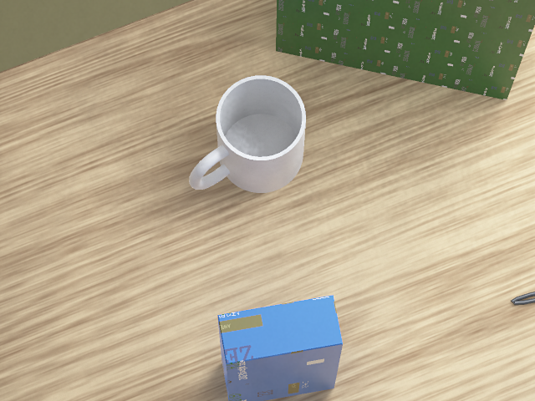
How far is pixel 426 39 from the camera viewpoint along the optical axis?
155.7 cm

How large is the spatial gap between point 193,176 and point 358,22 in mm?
184

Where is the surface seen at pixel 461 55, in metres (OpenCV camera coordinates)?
(0.160, -0.120, 1.572)

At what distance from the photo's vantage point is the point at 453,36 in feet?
5.043

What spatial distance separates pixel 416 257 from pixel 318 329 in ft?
0.724

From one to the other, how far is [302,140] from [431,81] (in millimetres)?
152

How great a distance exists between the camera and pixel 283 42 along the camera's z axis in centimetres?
163.4

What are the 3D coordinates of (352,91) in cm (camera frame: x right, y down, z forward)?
(7.3, -9.4, 165.0)

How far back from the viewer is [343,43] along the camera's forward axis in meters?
1.607

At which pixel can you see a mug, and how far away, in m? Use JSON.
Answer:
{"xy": [258, 132], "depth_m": 1.635}

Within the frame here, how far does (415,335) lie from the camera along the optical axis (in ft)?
5.213

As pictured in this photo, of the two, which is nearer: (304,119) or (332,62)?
(304,119)

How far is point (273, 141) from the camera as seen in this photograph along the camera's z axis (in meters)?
1.632

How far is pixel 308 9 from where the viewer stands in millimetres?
1552

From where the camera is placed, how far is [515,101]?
5.406 ft

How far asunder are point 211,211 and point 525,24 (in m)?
0.319
